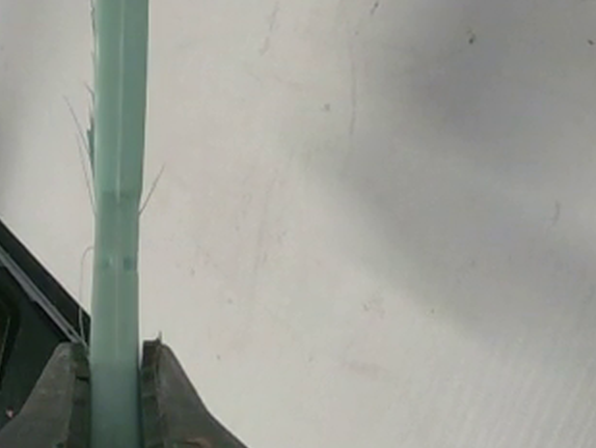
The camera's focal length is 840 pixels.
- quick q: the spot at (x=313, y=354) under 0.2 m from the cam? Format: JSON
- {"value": false}
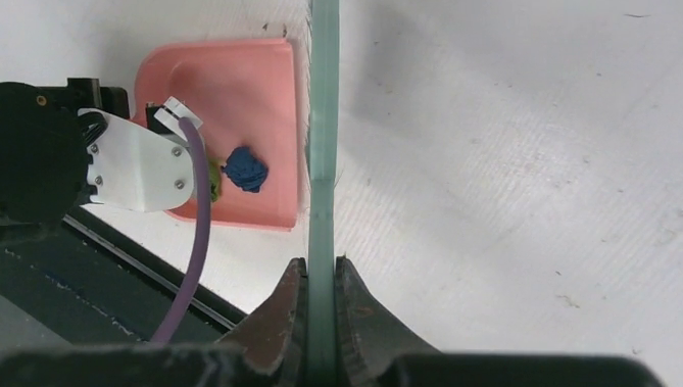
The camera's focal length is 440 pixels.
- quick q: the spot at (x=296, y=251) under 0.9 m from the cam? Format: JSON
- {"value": true}
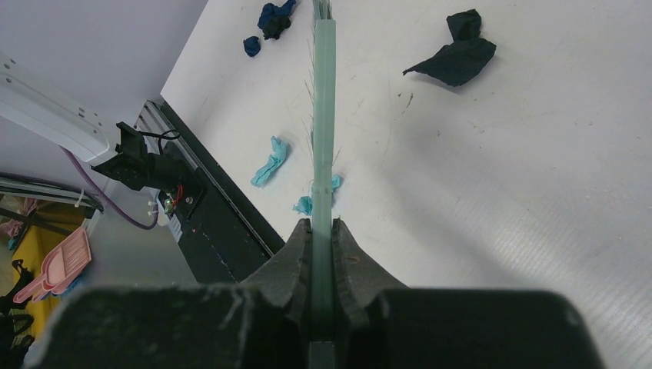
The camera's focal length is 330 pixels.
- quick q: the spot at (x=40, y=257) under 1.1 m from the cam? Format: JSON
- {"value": false}
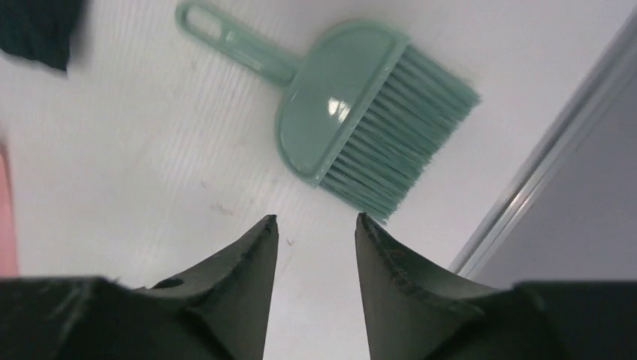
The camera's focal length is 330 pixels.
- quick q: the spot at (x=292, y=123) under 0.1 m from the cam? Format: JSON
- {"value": false}
